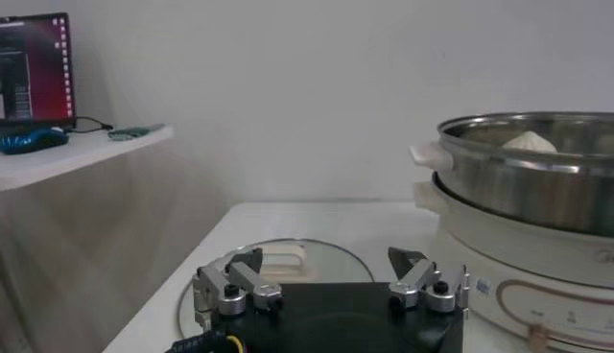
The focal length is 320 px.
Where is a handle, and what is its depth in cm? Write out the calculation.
Location: (432, 157)
Edge pixels: (412, 156), (451, 156)
Size in pixels = 451 - 412 = 39 px
Physical size ≈ 4.6 cm
Depth = focal length × physical size / size in pixels = 320 × 4.6 / 39 = 37.7 cm
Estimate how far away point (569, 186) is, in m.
0.274
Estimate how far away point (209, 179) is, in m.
0.804
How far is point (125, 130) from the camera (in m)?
0.580
